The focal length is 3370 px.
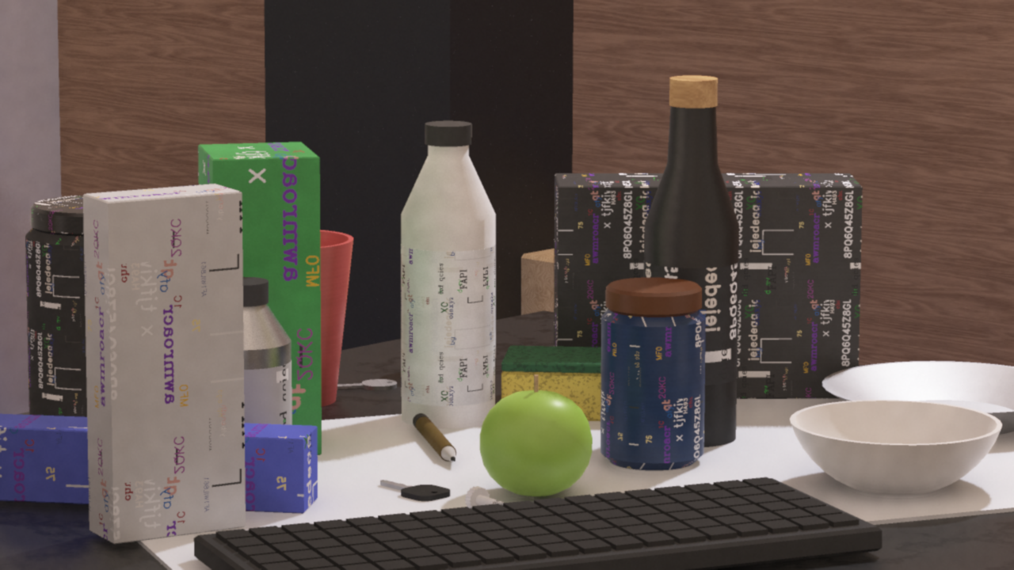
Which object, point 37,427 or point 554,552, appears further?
point 37,427

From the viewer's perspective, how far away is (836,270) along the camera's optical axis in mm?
2257

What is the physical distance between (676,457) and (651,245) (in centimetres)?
14.3

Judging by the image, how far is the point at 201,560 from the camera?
1.84m

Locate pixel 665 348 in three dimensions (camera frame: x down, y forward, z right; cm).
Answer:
(3.9, 204.4, 9.6)

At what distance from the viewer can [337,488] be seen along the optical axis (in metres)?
2.01

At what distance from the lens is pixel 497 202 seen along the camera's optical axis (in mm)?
3832

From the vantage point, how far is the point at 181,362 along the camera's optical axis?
1885mm

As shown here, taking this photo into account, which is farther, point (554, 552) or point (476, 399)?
point (476, 399)

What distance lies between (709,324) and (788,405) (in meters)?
0.16

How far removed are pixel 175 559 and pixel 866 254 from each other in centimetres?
316.9

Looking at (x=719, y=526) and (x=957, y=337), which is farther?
(x=957, y=337)

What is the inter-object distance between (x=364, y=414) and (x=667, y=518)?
404mm

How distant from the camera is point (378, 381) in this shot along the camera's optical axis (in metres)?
2.32

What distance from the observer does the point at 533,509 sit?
1895 mm

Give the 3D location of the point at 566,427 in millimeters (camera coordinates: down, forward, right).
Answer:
(83, 1971, 35)

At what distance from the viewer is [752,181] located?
2267 millimetres
